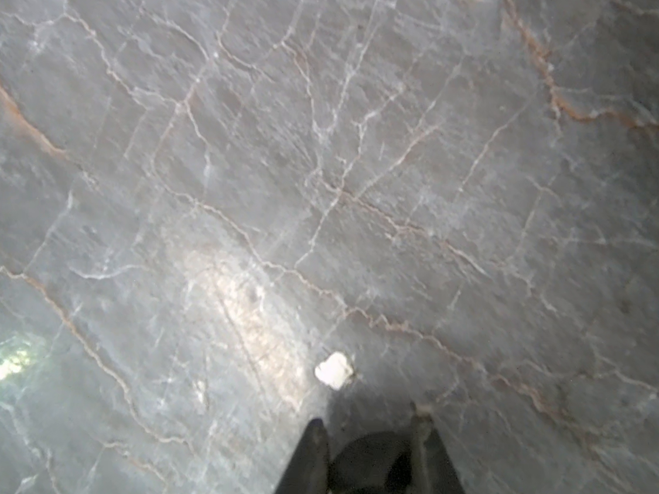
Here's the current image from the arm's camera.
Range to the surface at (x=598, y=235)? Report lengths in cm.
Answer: ~8 cm
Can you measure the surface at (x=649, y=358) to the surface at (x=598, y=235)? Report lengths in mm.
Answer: ~28 mm
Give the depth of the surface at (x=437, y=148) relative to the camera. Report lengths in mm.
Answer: ~90 mm
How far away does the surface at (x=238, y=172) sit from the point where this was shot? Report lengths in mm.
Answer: ~101 mm
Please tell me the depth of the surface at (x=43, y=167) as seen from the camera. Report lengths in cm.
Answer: ~11 cm
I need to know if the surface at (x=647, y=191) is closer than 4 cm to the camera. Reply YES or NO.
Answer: NO
